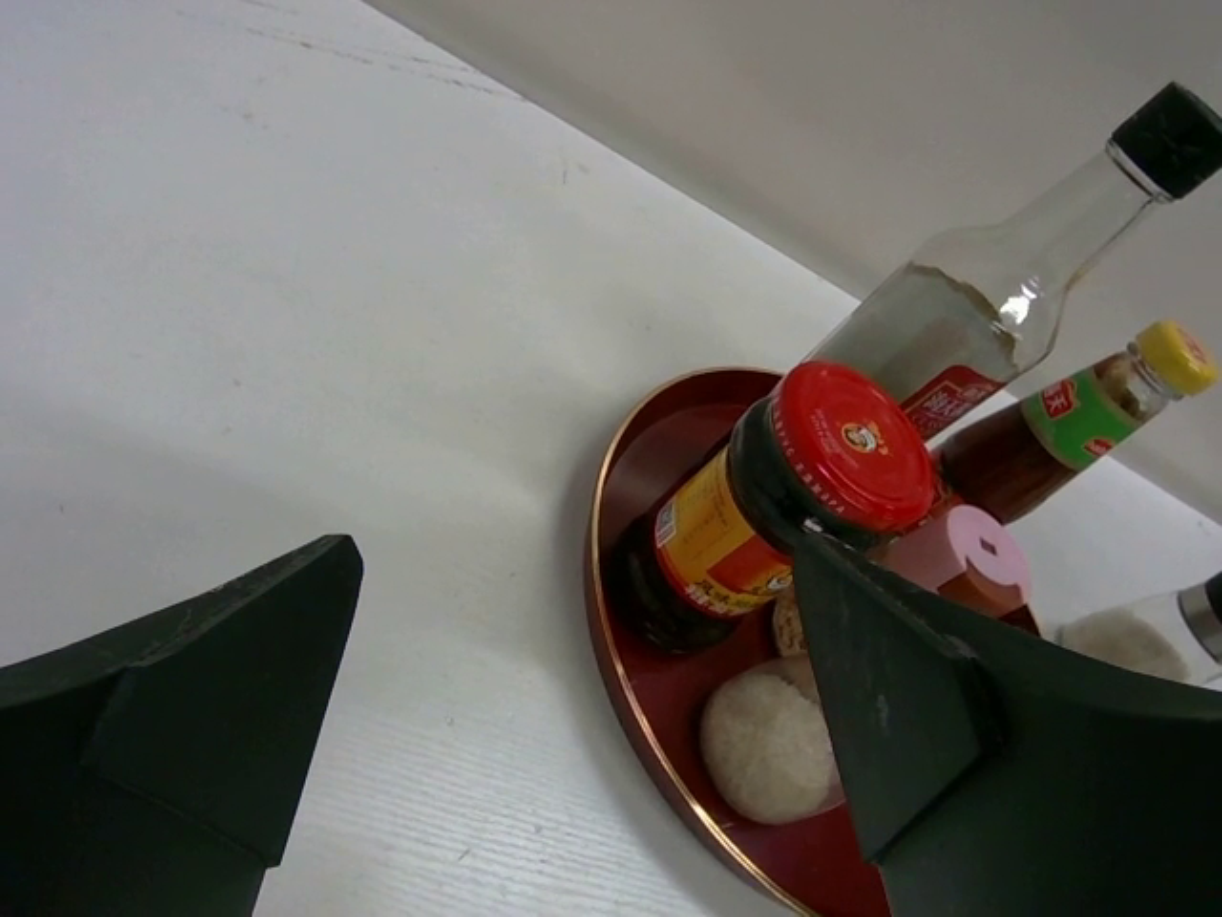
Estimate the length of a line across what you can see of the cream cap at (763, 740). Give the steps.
Real size ~ 6.2 cm
Edge pixels: (746, 673), (786, 824)
Apparent size = sqrt((786 - 746)**2 + (824 - 673)**2) = 156 px
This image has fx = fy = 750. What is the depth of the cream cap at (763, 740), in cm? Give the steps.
Depth = focal length * real size / apparent size = 750 * 6.2 / 156 = 29.8 cm
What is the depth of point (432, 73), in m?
0.50
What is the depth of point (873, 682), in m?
0.11
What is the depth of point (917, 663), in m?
0.09
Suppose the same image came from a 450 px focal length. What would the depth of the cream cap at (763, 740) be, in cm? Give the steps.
Depth = focal length * real size / apparent size = 450 * 6.2 / 156 = 17.9 cm
